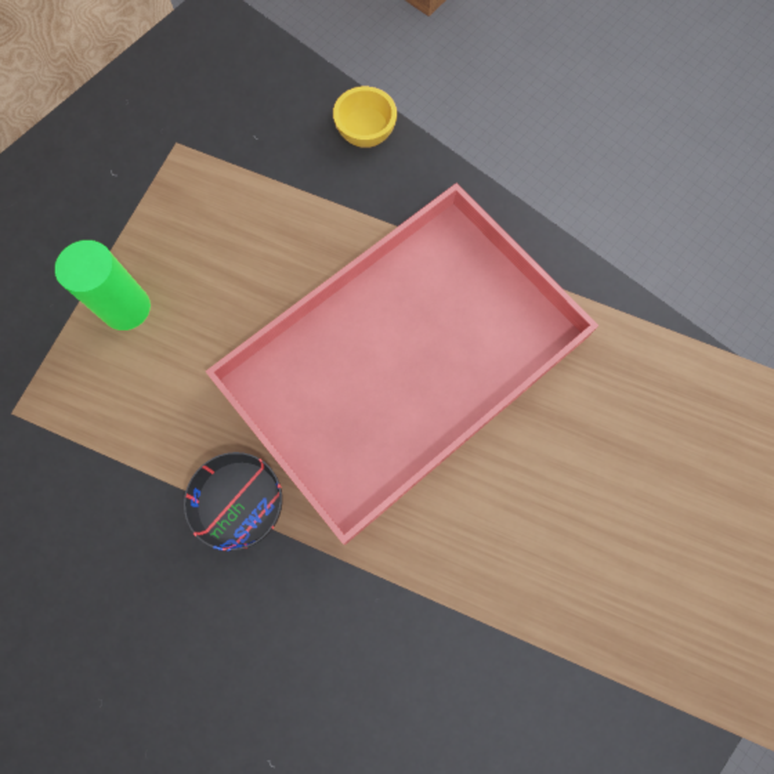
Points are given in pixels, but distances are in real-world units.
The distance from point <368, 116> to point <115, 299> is 274 millimetres.
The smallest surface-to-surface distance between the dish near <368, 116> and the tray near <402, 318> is 78 millimetres.
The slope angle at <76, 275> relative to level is 0°.
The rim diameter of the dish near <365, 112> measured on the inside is 46 millimetres.
